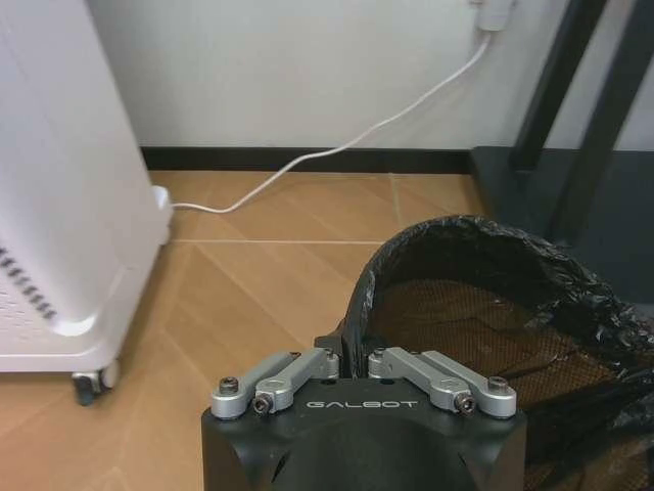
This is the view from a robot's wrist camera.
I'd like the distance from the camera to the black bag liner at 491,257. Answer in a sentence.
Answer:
It's roughly 28.4cm from the lens.
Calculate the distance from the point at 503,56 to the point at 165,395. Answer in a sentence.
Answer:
My estimate is 81.9cm.
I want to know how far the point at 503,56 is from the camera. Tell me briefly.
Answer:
Roughly 75.5cm.
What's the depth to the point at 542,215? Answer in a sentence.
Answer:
It's about 69.8cm away.
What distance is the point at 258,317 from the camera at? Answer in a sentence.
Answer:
It's roughly 65.2cm from the lens.
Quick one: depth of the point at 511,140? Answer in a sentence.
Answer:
The camera is 87.8cm from the point at 511,140.
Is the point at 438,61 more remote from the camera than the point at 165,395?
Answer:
yes
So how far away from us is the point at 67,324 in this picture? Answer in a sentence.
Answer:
The point at 67,324 sits about 45.9cm away.
